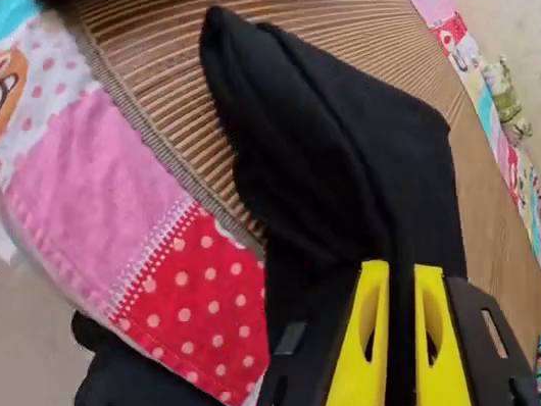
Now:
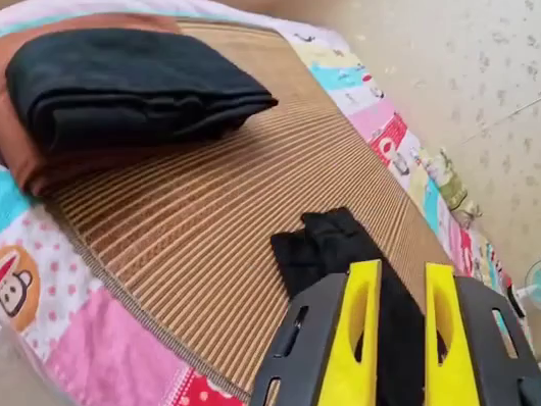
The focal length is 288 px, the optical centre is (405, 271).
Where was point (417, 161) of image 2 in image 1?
[475, 64]
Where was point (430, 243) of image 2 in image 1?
[482, 145]
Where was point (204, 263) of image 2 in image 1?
hidden
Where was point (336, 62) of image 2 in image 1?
out of view
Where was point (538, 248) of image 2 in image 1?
out of view
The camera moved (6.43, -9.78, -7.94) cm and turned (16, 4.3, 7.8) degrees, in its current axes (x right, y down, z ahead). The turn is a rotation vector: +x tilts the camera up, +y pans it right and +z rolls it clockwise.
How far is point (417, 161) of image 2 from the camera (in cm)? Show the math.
Match in image 1: (475, 64)
Lens distortion: too large to triangulate
Estimated depth ~ 166.9 cm
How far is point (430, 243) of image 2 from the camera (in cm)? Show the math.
Match in image 1: (482, 145)
Lens distortion: too large to triangulate
Estimated depth ~ 121.0 cm
